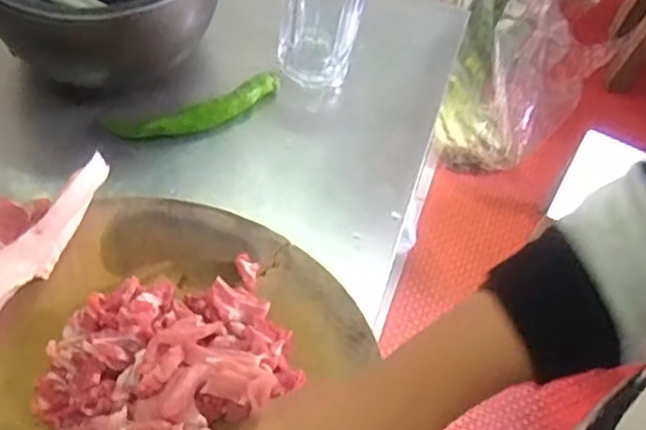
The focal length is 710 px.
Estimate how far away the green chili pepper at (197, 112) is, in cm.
67.1
